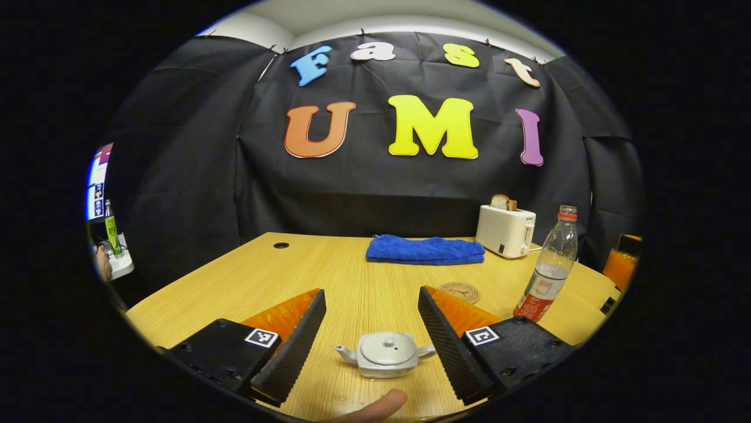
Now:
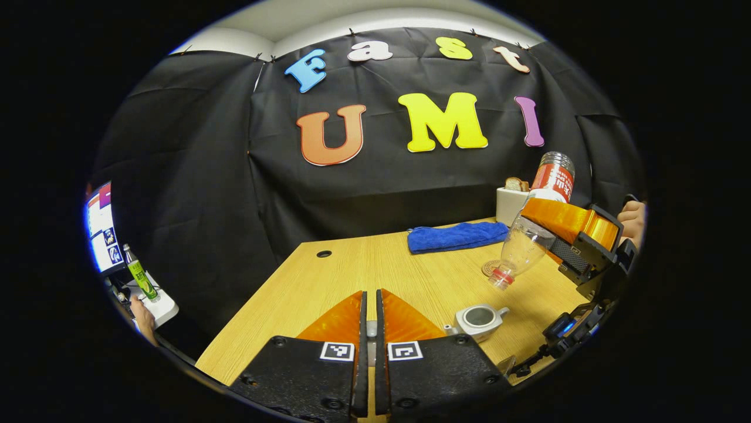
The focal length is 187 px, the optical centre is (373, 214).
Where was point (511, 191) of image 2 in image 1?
[496, 210]
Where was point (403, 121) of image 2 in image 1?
[390, 122]
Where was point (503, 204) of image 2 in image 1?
[485, 222]
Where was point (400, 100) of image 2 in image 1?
[390, 100]
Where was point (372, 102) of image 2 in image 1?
[363, 100]
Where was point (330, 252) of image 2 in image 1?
[287, 245]
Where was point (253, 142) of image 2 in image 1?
[244, 127]
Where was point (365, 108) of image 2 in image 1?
[354, 106]
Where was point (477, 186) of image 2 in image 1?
[460, 200]
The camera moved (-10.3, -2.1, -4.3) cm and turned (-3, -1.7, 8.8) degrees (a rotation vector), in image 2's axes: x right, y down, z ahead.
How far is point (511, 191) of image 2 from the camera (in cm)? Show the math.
In image 1: (496, 210)
Lens distortion: too large to triangulate
Depth ~ 56.7 cm
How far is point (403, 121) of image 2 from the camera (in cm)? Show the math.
In image 1: (390, 122)
Lens distortion: too large to triangulate
Depth ~ 68.2 cm
